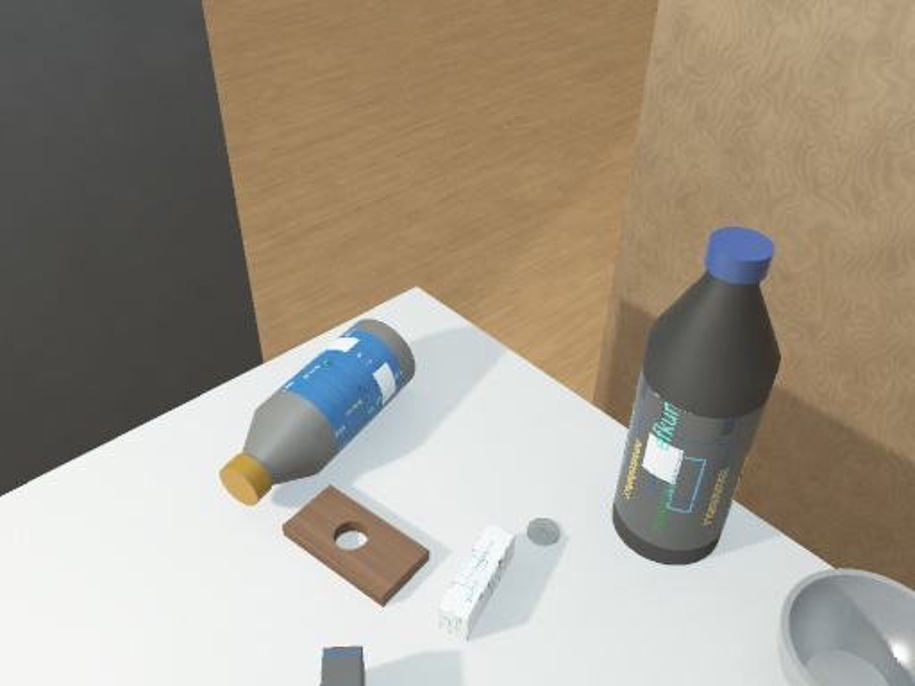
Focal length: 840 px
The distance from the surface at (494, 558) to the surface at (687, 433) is 5.1 in.
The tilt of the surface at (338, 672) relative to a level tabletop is 0°.
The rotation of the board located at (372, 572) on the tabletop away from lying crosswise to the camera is 38°.
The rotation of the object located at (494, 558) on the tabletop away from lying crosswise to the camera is 63°.
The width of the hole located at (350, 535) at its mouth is 0.8 in.
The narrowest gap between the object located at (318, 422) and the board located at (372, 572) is 0.4 in.
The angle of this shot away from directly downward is 51°.
